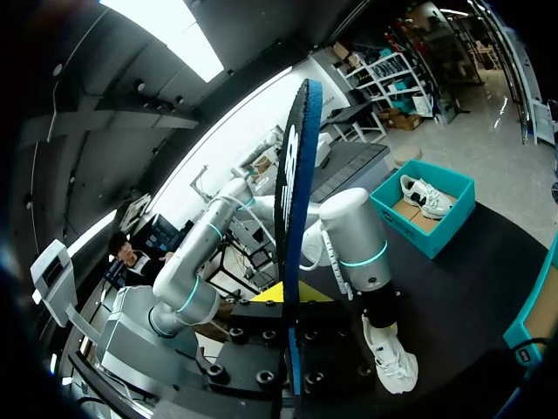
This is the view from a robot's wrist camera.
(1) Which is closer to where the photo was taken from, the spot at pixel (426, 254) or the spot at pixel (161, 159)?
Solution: the spot at pixel (426, 254)
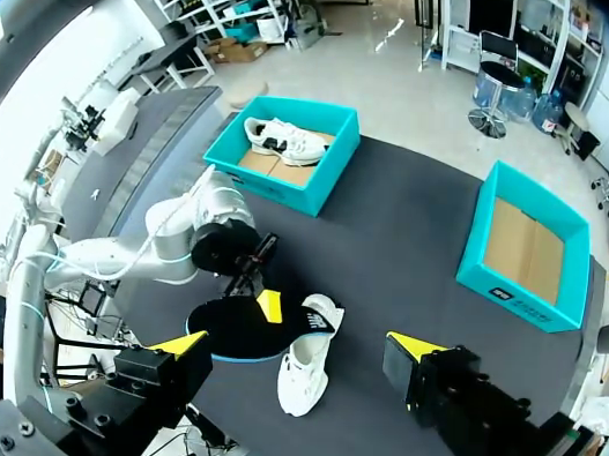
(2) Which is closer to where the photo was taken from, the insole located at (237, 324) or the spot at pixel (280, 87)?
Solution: the insole located at (237, 324)
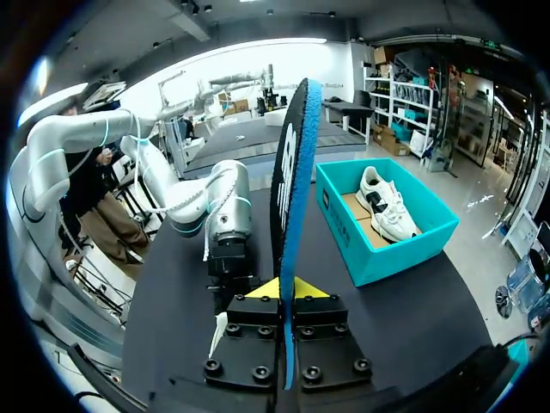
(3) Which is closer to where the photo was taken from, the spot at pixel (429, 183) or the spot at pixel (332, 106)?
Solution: the spot at pixel (429, 183)
